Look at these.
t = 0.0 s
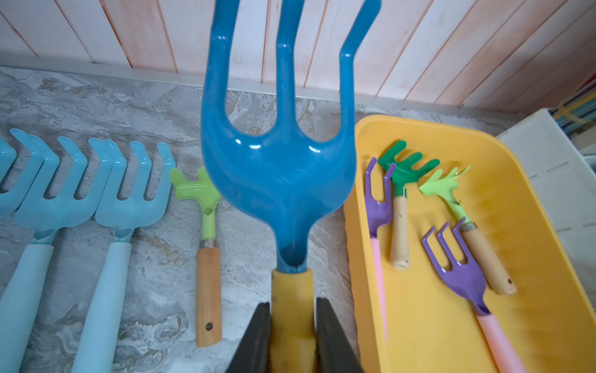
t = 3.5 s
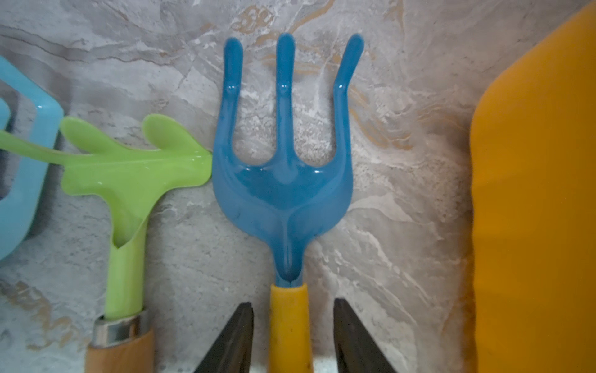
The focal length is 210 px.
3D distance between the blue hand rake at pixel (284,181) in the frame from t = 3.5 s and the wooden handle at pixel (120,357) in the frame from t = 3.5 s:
4 in
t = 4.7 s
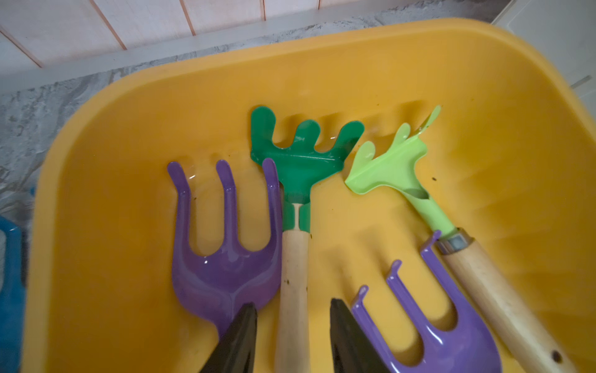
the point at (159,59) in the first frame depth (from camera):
12 in
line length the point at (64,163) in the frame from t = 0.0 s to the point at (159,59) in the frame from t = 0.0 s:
7 in
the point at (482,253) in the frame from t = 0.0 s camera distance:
11 in
